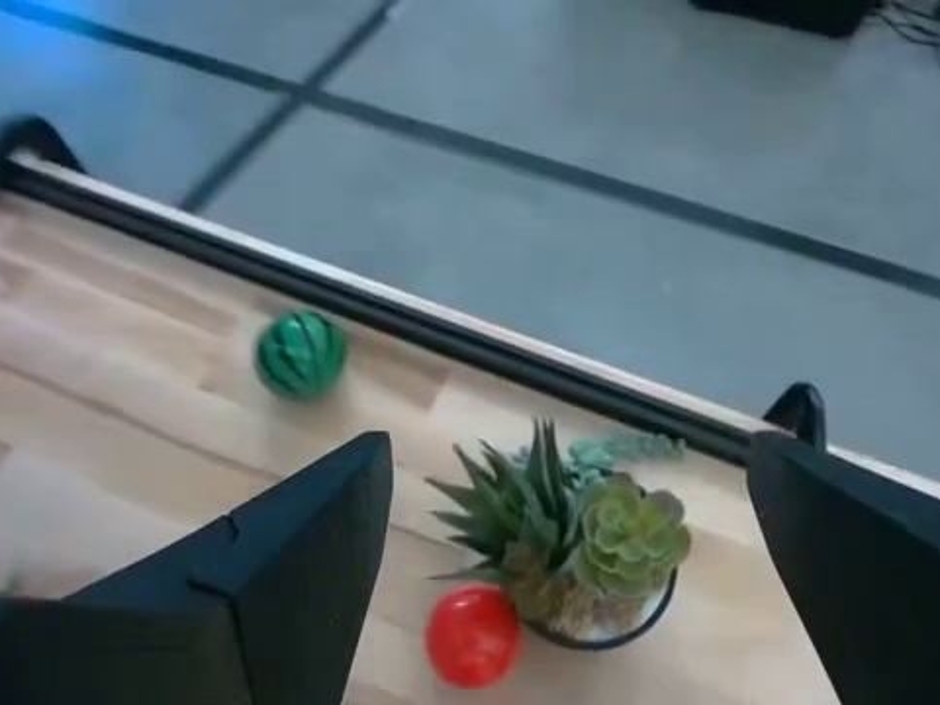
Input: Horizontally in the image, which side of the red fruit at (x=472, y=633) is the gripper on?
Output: Right
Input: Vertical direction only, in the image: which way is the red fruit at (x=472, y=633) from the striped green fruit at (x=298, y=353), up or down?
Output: Down
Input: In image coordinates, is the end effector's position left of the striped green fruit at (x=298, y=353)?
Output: No
